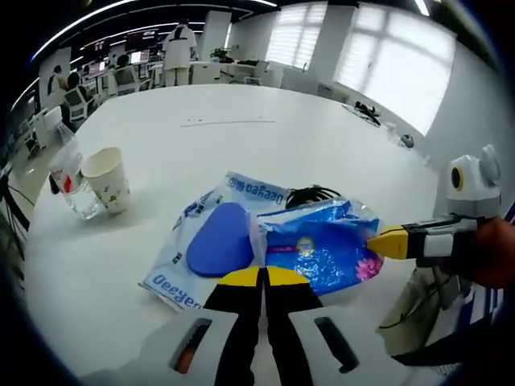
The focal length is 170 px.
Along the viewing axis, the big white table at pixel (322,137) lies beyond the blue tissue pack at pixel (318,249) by 0.374 metres.
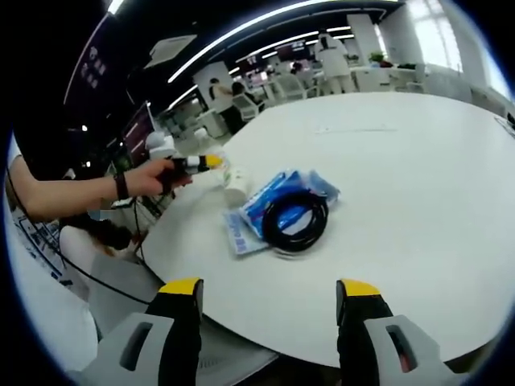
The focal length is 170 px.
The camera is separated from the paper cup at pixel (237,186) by 0.369 metres.
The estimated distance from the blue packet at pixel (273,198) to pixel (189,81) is 5.417 metres.
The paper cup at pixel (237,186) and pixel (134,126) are 0.622 metres apart.
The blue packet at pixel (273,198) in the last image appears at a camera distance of 0.315 metres.
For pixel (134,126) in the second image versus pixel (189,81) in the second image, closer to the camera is pixel (134,126) in the second image.
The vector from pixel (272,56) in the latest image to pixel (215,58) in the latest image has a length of 2.195 metres.
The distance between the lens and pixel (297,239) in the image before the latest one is 0.144 metres.
